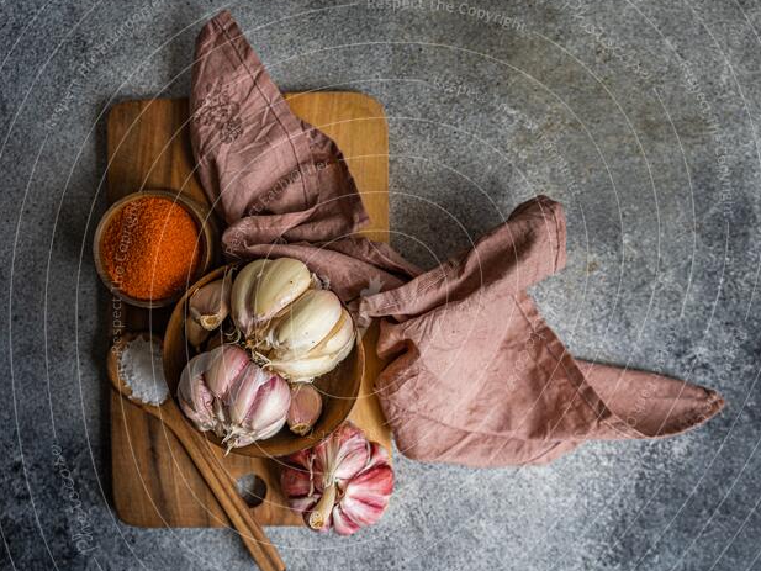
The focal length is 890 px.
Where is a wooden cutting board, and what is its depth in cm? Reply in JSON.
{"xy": [169, 167], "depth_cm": 51.5}
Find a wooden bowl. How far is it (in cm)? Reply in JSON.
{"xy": [284, 439], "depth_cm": 47.3}
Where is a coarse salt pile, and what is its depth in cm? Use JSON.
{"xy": [144, 371], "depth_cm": 50.7}
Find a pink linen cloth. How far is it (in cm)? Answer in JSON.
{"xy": [431, 315], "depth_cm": 48.5}
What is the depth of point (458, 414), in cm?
51.4
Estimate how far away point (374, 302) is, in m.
0.481
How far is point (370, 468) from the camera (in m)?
0.509
